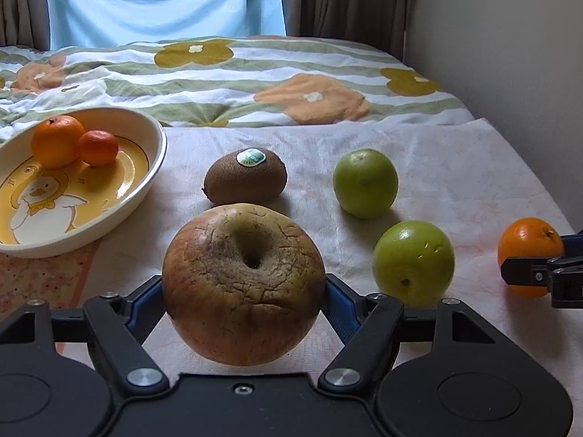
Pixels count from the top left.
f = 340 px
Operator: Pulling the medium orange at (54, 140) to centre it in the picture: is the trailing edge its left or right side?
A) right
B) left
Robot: B
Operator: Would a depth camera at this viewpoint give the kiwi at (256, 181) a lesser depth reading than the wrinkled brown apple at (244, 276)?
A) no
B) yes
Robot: A
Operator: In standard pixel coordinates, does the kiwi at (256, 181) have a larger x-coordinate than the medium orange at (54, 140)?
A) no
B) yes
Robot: B
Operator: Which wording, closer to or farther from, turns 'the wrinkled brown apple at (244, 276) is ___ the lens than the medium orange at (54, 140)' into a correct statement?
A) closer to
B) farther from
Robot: A
